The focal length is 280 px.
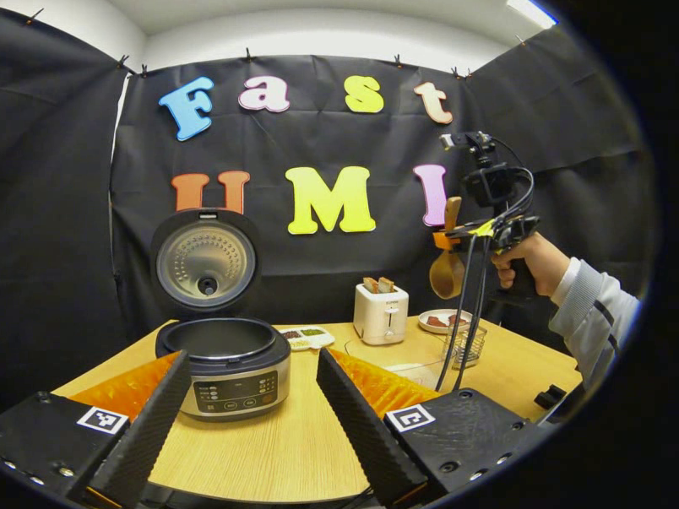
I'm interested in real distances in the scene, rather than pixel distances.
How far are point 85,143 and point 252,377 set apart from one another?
42.68 inches

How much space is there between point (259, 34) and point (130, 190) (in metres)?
1.159

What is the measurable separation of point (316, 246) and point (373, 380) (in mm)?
881

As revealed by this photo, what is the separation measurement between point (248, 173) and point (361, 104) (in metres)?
0.600

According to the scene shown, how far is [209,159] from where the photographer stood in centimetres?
89.1

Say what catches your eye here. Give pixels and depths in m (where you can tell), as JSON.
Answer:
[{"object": "wooden spoon", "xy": [448, 269]}, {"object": "divided seasoning tray", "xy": [301, 338], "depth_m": 0.725}, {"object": "rice cooker", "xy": [227, 370], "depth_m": 0.315}, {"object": "white toaster", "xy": [381, 312], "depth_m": 0.675}, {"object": "wooden table", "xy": [263, 446]}, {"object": "wire chopstick holder", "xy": [462, 345]}]

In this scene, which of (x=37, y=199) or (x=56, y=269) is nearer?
(x=37, y=199)

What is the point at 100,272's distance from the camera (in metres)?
0.722

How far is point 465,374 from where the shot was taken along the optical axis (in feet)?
1.664

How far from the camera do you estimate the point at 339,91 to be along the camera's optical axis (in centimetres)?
97.5

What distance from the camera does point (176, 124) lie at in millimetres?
840

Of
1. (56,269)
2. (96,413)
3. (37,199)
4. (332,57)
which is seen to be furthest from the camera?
(332,57)

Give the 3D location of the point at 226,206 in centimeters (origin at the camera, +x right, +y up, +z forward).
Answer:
(-40.9, 20.2, 91.4)

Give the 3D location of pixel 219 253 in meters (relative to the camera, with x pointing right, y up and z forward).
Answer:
(-0.234, 0.000, 0.495)

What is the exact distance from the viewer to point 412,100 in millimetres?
1003

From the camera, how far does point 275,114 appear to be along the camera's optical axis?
93.6cm

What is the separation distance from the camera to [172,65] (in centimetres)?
79.7

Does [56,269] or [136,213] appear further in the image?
[136,213]
